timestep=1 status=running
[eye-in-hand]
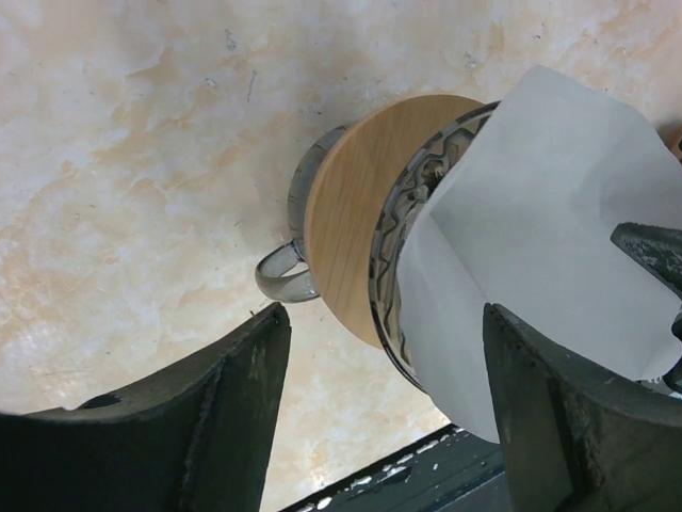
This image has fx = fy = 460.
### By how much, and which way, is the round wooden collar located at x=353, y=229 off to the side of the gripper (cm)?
left by 1.4 cm

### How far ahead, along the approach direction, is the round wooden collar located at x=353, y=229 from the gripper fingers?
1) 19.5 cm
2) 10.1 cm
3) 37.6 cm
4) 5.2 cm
4

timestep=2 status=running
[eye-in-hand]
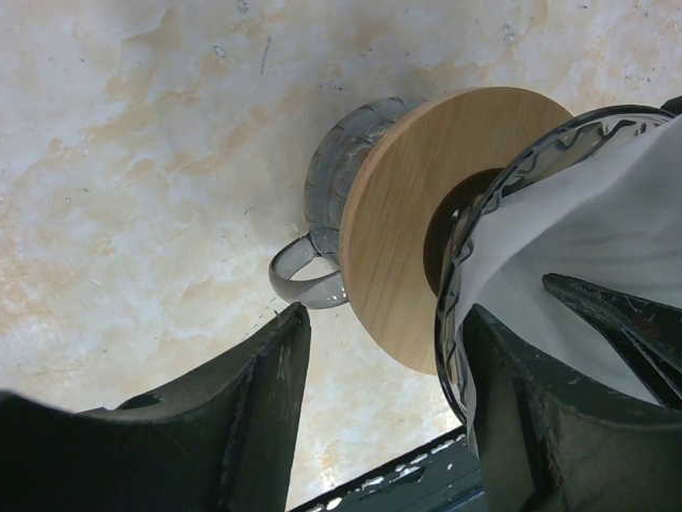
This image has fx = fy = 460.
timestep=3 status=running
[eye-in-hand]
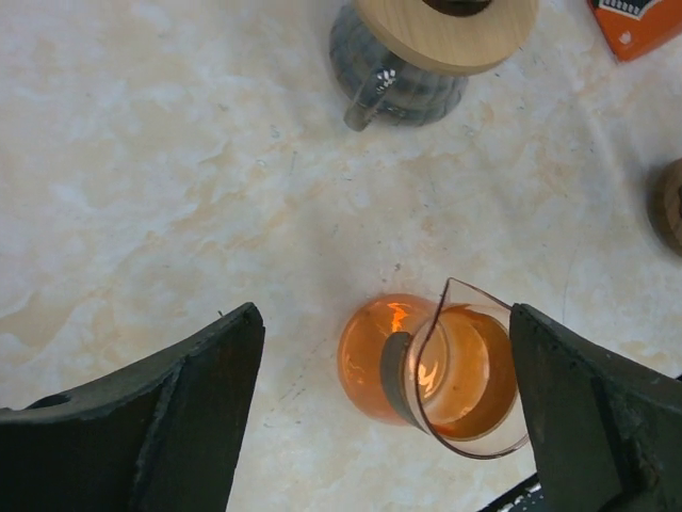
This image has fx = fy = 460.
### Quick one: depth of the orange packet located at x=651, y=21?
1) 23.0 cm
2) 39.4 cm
2

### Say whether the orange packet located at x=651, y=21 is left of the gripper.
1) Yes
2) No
2

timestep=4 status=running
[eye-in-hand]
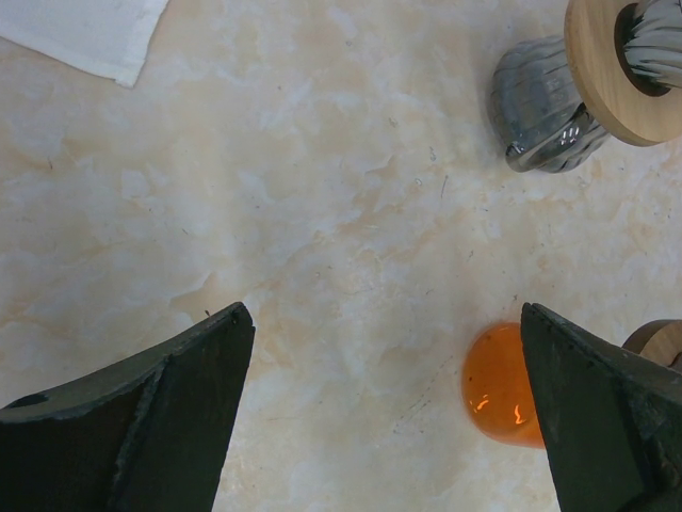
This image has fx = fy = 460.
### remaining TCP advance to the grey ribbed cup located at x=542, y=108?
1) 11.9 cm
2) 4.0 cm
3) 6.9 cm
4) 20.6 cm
4

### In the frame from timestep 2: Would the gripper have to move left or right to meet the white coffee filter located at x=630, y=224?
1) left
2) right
2

